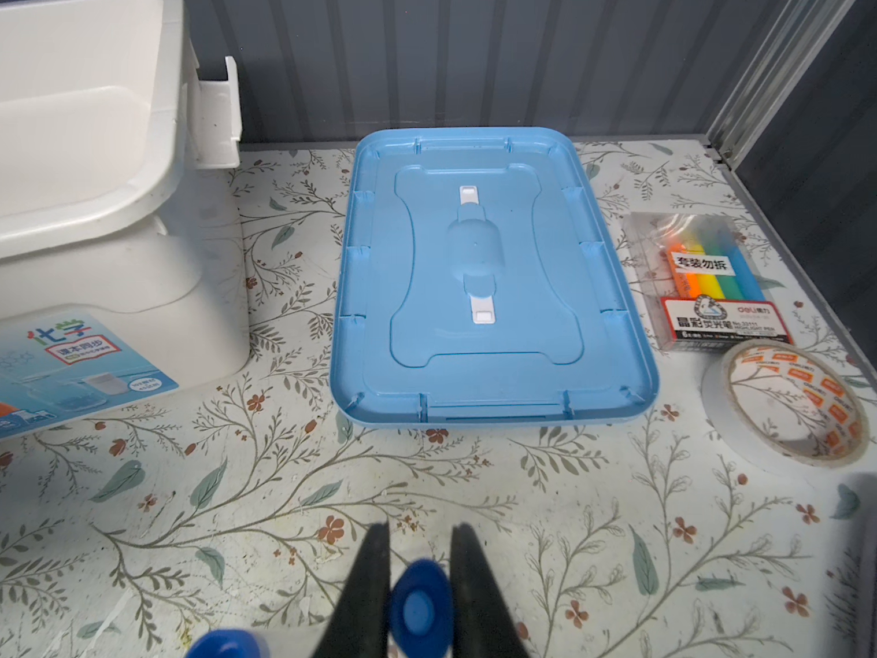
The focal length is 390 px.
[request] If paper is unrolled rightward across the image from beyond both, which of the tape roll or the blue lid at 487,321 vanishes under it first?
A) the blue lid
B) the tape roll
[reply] A) the blue lid
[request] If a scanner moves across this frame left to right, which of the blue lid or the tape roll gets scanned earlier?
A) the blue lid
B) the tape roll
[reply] A) the blue lid
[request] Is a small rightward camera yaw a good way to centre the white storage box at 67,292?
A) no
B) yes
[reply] A) no
